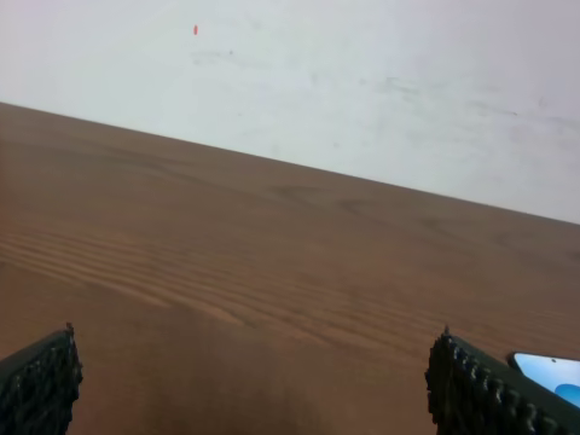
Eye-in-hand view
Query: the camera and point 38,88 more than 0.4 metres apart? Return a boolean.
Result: true
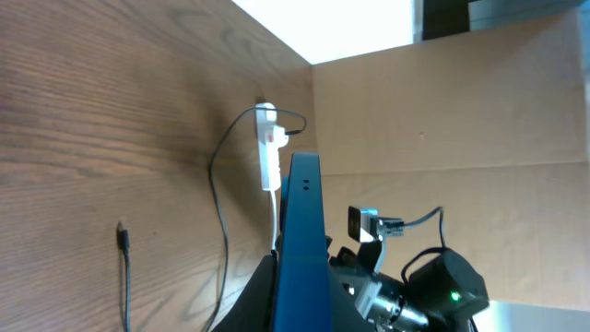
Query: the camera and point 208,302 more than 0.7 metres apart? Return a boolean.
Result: false
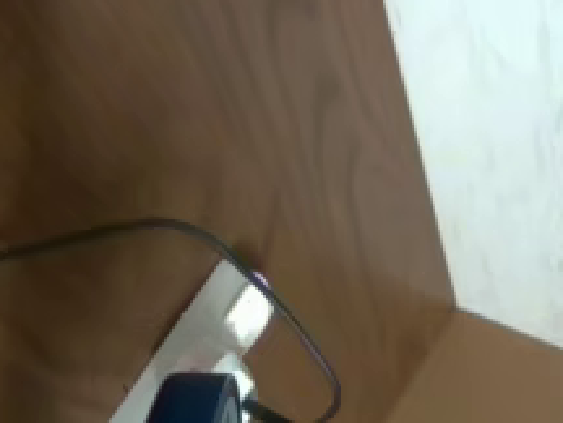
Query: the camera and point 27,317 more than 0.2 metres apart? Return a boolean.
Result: true
